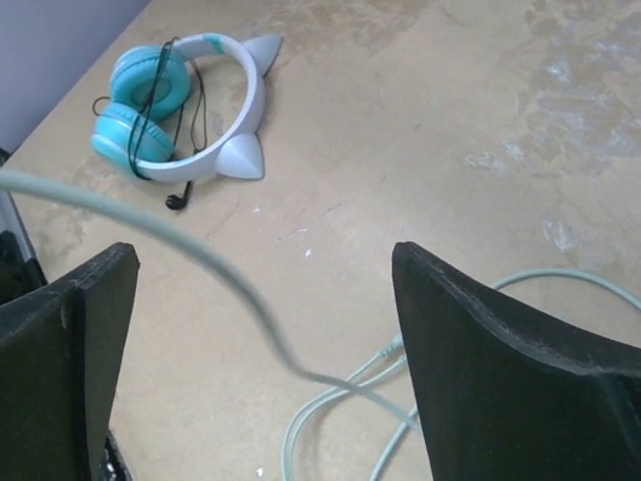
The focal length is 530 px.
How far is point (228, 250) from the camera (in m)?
0.475
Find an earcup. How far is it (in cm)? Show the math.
Position in the image: (114, 122)
Endpoints: (97, 119), (162, 162)
Size in the image = sqrt((162 - 97)**2 + (162 - 119)**2) = 78 px
Actual size ~ 7.8 cm
Depth = focal length * actual size / size in the image = 530 * 7.8 / 78 = 53.0 cm
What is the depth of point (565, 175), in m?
0.356
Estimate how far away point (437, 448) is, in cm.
11.0
